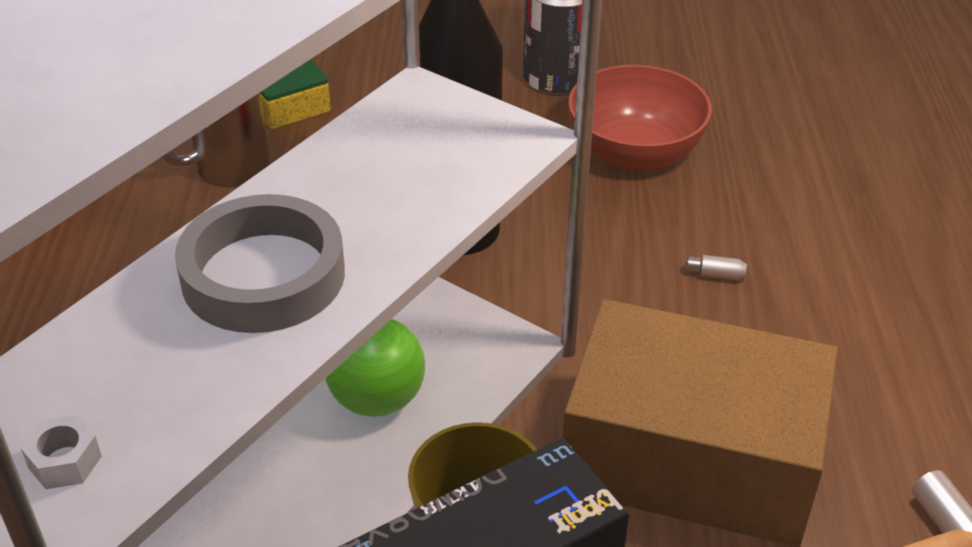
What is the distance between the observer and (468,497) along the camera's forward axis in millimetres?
547

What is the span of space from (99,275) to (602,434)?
0.48 m

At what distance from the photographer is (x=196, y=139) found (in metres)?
1.14

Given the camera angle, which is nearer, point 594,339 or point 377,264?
point 377,264

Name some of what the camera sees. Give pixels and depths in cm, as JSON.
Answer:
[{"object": "box", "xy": [703, 419], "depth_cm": 84.0}]

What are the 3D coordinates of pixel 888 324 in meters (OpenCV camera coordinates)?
(0.334, 0.043, 1.031)

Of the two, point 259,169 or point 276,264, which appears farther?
point 259,169

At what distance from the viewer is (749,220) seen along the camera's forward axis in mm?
1131

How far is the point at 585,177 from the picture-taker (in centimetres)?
88.0

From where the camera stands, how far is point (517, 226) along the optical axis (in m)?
1.12

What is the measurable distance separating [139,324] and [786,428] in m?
0.42

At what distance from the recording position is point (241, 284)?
29.37 inches

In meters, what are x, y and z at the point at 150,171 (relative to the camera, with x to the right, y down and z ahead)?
(-0.319, -0.097, 1.181)

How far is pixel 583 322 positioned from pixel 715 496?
0.731 ft

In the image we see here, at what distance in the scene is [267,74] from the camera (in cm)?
55.7

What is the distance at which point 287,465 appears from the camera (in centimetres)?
90.3

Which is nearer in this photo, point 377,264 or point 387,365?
point 377,264

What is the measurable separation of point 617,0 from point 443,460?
771 mm
